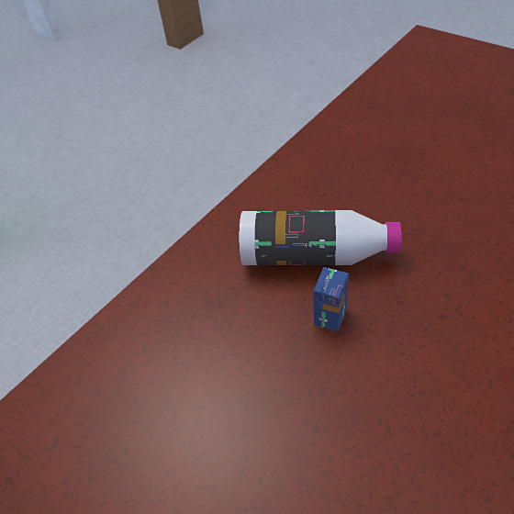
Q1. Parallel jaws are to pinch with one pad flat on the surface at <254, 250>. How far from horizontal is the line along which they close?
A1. 22 degrees

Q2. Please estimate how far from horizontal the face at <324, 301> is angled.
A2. 90 degrees

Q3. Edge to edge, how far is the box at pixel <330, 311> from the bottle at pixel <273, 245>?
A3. 0.032 m

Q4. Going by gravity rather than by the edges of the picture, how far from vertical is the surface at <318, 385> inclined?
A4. 90 degrees

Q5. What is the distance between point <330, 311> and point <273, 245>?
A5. 0.088 m

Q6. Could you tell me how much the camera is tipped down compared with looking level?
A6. 49 degrees

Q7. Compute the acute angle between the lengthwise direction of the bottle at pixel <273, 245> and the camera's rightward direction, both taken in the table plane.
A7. 4 degrees

